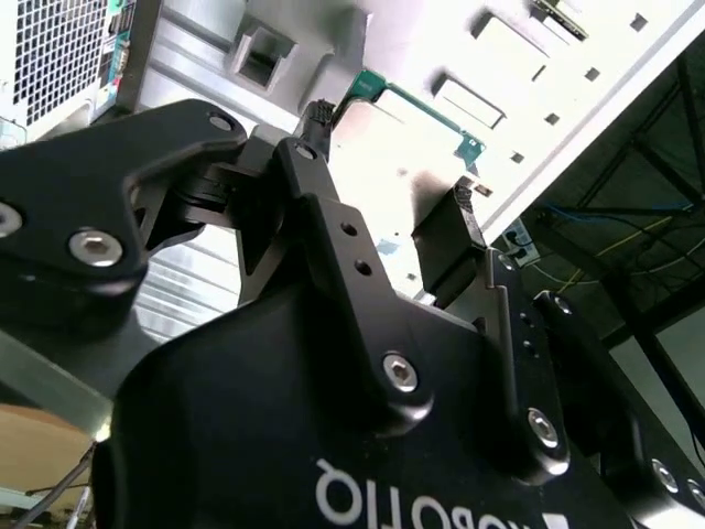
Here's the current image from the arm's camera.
Operator: Work out how far the point at column 384, row 66 is from the camera's viewpoint. (Unit: inches)
Robot: 12.6
Operator: Work out how far the point at column 665, row 399 is from the camera's viewpoint. (Unit: inches)
Robot: 54.0
Operator: Work out how far the point at column 454, row 147 is from the camera's viewpoint. (Unit: inches)
Robot: 5.9
Operator: Work out how far the point at column 642, row 250 is from the camera's viewpoint. (Unit: inches)
Robot: 57.8
Operator: Work out how far the point at column 365, row 345 is from the camera's viewpoint. (Unit: inches)
Robot: 2.7
Operator: Work out how far the point at column 62, row 162 is from the camera's viewpoint. (Unit: inches)
Robot: 2.9
Operator: Could you estimate how far the point at column 505, row 487 is from the camera in inches?
Robot: 2.9
Operator: Can you estimate how far the point at column 665, row 399 is from the point at column 365, row 345 in inches?
Robot: 66.8
